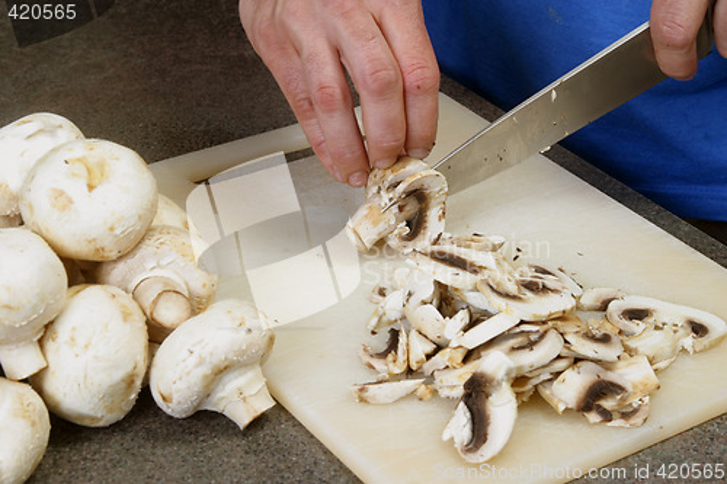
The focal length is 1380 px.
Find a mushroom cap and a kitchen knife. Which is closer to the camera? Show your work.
Mushroom cap: at (93, 356), depth ~ 56.6 cm
Kitchen knife: at (564, 106), depth ~ 68.9 cm
Depths: 56.6 < 68.9
Closer to the camera: mushroom cap
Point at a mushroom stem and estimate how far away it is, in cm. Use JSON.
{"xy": [240, 396], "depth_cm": 59.2}
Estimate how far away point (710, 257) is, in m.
0.686
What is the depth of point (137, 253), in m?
0.614
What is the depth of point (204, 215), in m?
0.725
